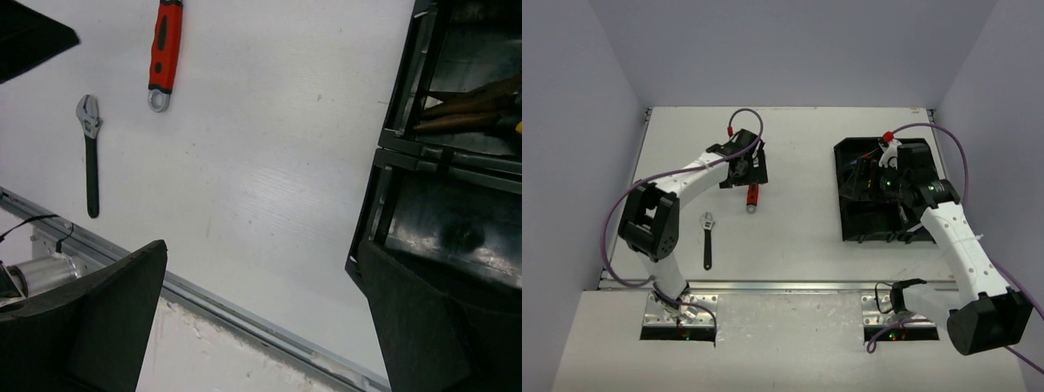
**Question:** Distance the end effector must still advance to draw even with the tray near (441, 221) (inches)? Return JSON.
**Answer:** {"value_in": 3.6}

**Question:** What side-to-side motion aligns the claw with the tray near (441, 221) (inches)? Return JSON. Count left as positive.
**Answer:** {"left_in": -6.3}

